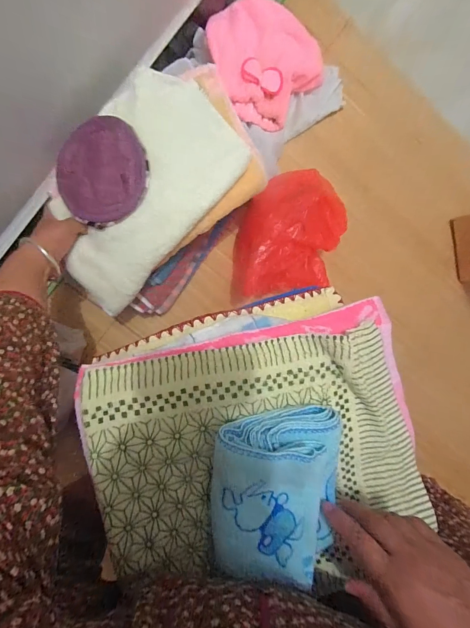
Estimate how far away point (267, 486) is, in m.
0.27
